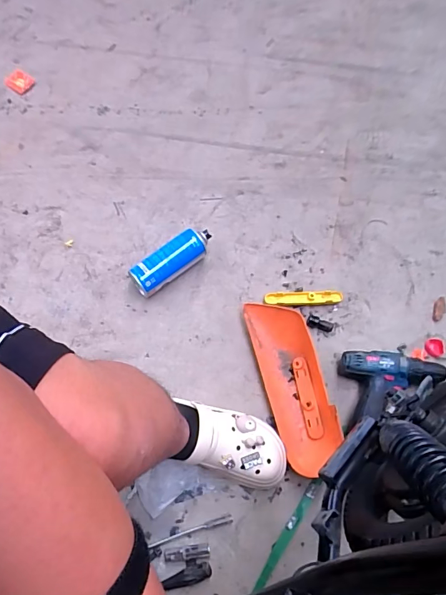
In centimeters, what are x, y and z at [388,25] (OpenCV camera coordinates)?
(40.5, -65.8, 119.4)

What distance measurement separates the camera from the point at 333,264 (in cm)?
91.6

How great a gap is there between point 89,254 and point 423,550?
0.808m

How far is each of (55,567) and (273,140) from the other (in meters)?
1.012

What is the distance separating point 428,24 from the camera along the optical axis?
1188 mm

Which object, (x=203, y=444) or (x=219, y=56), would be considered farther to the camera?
(x=219, y=56)

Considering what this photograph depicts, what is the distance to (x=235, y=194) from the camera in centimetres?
96.7

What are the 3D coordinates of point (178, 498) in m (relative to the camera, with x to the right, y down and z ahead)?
(-0.082, 0.369, 0.706)

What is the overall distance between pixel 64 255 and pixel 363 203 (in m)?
0.667

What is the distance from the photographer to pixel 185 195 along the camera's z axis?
37.91 inches

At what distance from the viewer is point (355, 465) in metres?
0.521

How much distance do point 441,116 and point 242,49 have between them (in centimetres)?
50.1

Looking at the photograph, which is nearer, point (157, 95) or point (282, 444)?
point (282, 444)

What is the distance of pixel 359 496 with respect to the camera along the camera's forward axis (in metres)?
0.647

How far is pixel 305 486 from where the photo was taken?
72.3cm

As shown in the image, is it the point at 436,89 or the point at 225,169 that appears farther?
the point at 436,89

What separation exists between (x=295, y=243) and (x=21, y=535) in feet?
2.758

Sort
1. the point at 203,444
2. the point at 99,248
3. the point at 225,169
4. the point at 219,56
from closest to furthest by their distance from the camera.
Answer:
1. the point at 203,444
2. the point at 99,248
3. the point at 225,169
4. the point at 219,56

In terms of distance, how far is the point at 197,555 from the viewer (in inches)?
26.00

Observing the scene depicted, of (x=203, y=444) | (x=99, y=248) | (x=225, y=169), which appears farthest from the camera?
(x=225, y=169)

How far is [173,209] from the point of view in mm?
952

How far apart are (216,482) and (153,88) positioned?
2.912 ft

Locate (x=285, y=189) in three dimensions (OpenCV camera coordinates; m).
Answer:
(0.134, -0.231, 0.991)
